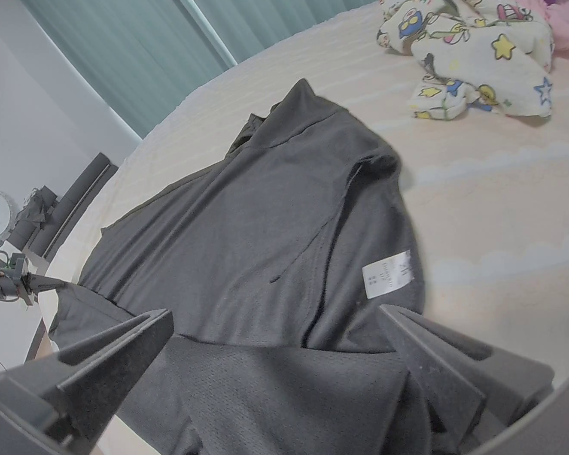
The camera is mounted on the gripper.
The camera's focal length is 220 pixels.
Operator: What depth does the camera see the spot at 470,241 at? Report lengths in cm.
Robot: Estimated at 11.5 centimeters.
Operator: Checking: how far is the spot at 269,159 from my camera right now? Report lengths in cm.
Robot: I'd estimate 25.9 centimeters.
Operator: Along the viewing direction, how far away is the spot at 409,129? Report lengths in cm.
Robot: The spot at 409,129 sits about 18.5 centimeters away.
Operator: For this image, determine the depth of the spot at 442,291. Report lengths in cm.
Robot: That's 11.1 centimeters.
